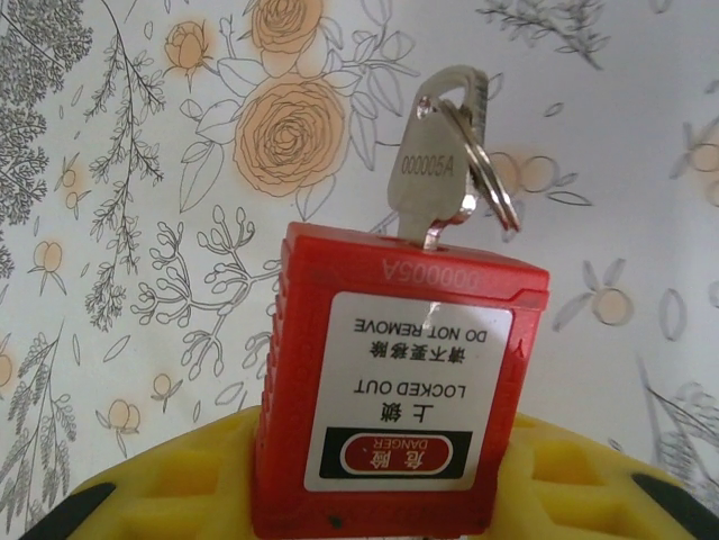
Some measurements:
### distance camera the surface at (343, 153)
A. 0.061 m B. 0.130 m
B.

### Seen from the camera, which is farther off, the surface at (67, 145) or the surface at (519, 363)?
A. the surface at (67, 145) B. the surface at (519, 363)
A.

### What's the camera's distance to the surface at (445, 329)?
A. 0.035 m B. 0.062 m
B.

### Range to the surface at (426, 140)?
A. 0.071 m B. 0.046 m
A.

### How far away from the viewer does the surface at (119, 425) sit?
A. 0.226 m B. 0.145 m
B.

### Distance, the surface at (445, 329) to the surface at (426, 140)?
A. 0.031 m B. 0.015 m
A.

